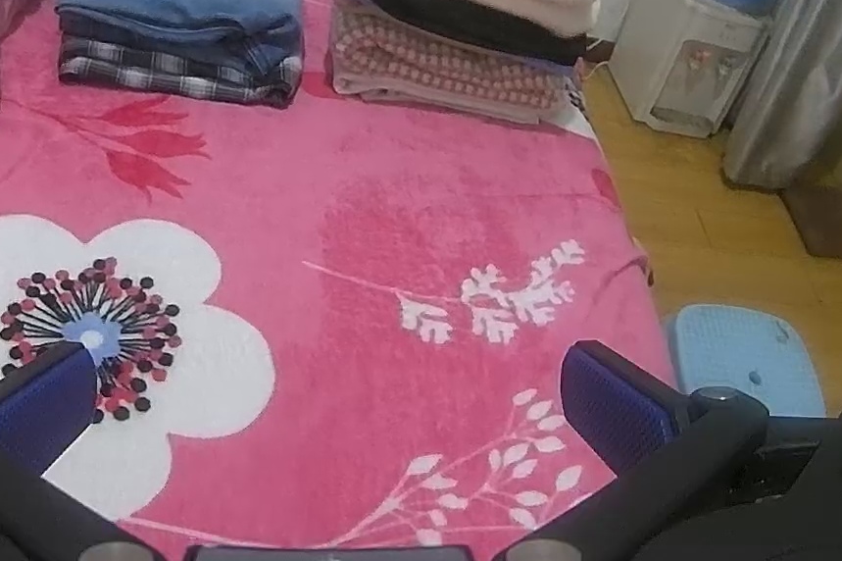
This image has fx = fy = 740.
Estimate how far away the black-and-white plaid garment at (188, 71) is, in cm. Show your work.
True size ≈ 22.8 cm
Edges: (60, 60), (298, 82)
Size in the image = √((298 - 60)² + (82 - 60)²) = 239 px
Distance = focal length × true size / size in the image = 740 × 22.8 / 239 = 70.6 cm
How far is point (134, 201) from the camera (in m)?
0.570
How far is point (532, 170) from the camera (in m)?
0.666
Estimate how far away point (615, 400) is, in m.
0.114
